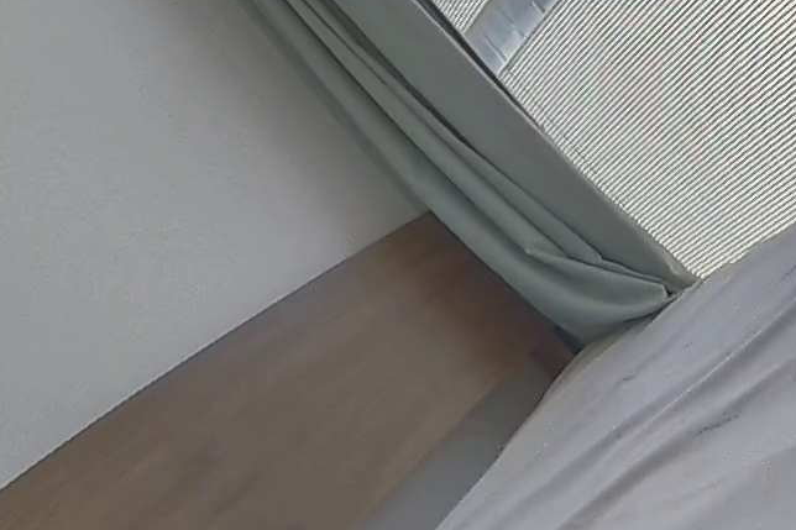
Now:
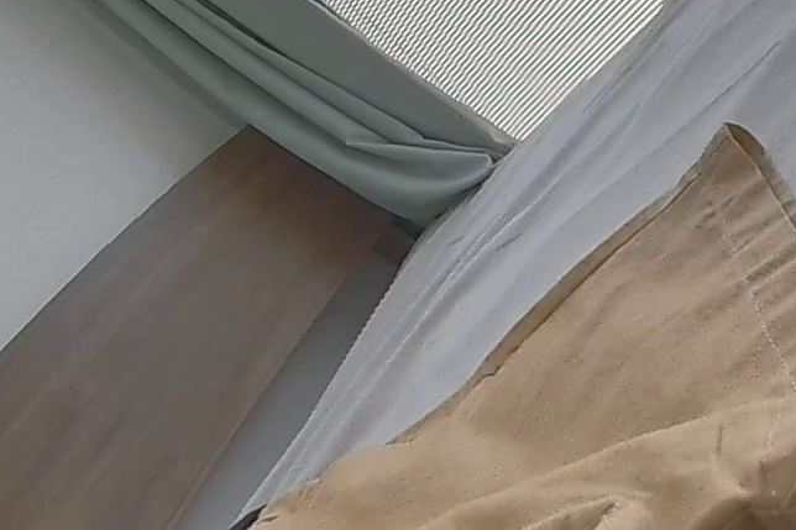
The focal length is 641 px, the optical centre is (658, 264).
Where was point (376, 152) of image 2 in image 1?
[551, 264]
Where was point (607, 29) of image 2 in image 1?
out of view
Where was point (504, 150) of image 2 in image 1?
[681, 284]
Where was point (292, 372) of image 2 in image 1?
[429, 467]
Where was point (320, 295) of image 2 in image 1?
[471, 394]
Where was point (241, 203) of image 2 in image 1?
[410, 286]
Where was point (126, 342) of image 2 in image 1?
[272, 406]
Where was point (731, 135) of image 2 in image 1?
out of view
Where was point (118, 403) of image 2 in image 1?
[252, 464]
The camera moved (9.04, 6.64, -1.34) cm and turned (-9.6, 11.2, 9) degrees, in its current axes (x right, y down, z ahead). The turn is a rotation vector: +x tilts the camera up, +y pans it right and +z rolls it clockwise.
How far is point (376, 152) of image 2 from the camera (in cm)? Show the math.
Match in image 1: (551, 264)
Lens distortion: too large to triangulate
Depth by eye ~ 120.6 cm
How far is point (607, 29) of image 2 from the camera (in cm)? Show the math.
Match in image 1: out of view, so can't triangulate
Depth by eye ~ 117.1 cm
